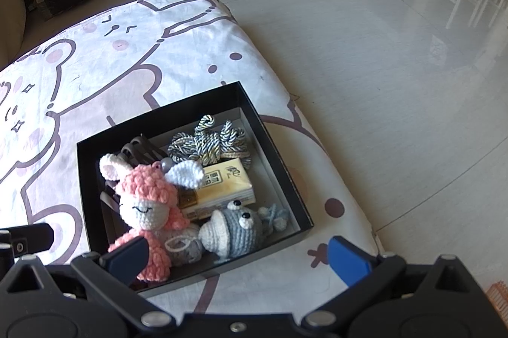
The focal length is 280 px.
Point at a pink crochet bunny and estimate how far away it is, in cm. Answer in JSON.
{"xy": [148, 193], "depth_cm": 22.4}
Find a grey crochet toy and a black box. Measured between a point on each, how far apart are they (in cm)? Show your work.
Grey crochet toy: at (235, 230), depth ≈ 23.8 cm
Black box: at (225, 102), depth ≈ 31.3 cm
Difference in the image plane ≈ 12.9 cm
Depth difference = 31.3 − 23.8 = 7.5 cm
Total distance = √(difference in the image plane² + depth difference²) = √(12.9² + 7.5²) = 14.9 cm
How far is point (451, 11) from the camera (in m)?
0.787
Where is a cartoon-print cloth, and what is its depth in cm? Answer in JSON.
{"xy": [158, 50], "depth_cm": 42.7}
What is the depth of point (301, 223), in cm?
25.0
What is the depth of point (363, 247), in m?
0.284
